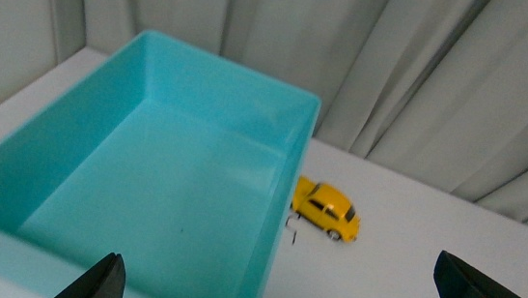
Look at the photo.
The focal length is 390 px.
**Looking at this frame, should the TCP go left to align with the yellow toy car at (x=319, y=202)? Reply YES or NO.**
NO.

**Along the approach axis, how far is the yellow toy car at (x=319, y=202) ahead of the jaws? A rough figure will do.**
297 millimetres.

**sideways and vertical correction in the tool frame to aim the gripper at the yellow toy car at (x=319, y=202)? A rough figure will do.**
86 millimetres to the right, then 184 millimetres down.

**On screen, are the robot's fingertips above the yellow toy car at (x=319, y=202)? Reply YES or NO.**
NO.

